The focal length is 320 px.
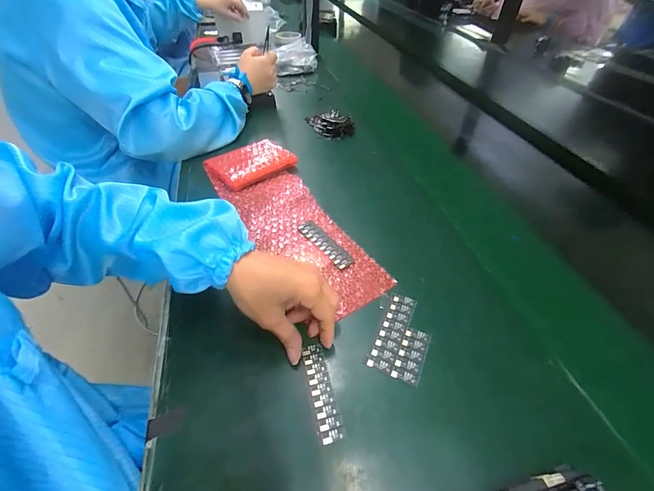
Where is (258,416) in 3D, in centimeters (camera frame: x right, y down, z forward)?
(-6.1, 15.3, 28.2)

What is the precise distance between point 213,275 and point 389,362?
188mm

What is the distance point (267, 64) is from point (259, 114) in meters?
0.100

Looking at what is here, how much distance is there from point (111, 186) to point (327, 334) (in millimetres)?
258

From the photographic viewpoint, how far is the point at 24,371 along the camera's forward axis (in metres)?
0.191

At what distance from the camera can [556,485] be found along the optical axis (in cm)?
23.0

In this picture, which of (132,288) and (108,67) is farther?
(132,288)

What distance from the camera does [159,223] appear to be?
0.276 m

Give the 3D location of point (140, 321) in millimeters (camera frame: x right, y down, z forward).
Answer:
(-620, 253, 1051)

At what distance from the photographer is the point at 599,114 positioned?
0.765m

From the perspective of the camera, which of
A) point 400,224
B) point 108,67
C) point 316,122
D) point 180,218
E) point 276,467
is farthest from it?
point 400,224

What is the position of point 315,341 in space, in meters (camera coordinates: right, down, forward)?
(-0.012, 0.100, 0.330)

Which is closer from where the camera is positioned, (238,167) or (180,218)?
(180,218)

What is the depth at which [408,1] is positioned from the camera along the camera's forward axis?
1610 mm

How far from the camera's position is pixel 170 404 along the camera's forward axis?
11.27 inches

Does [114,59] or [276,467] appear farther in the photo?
[114,59]

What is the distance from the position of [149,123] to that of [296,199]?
0.285 meters

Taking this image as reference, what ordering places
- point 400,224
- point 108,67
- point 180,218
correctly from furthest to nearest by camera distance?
1. point 400,224
2. point 108,67
3. point 180,218

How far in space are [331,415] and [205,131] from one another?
504 millimetres

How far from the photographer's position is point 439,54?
1297 millimetres

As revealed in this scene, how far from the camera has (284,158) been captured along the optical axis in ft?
1.761

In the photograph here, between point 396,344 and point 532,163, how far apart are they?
20.43 inches

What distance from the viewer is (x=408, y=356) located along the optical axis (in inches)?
12.53
